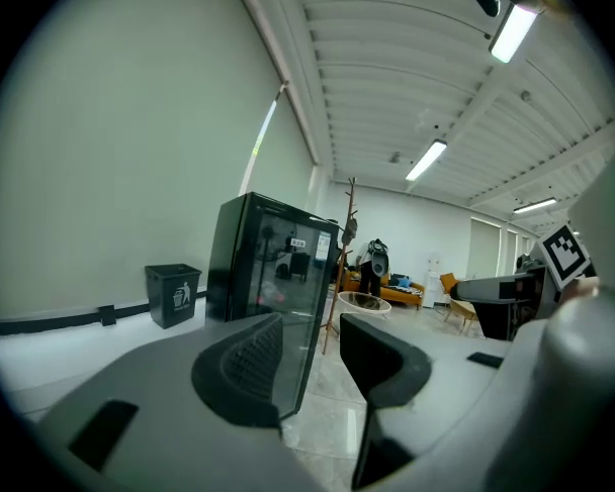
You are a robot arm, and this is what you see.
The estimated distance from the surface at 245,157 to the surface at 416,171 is 2.7 m.
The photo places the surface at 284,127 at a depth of 1.5 m.
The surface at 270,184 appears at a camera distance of 1.6 m.
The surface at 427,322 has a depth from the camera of 2.1 m.
